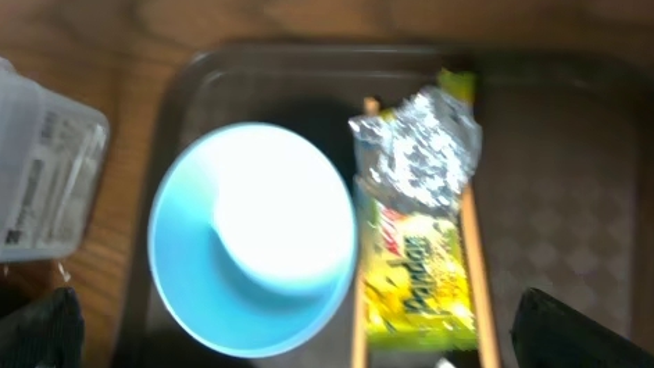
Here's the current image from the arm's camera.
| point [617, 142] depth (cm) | 23.5 |
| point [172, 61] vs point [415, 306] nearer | point [415, 306] |
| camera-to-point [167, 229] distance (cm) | 25.9 |
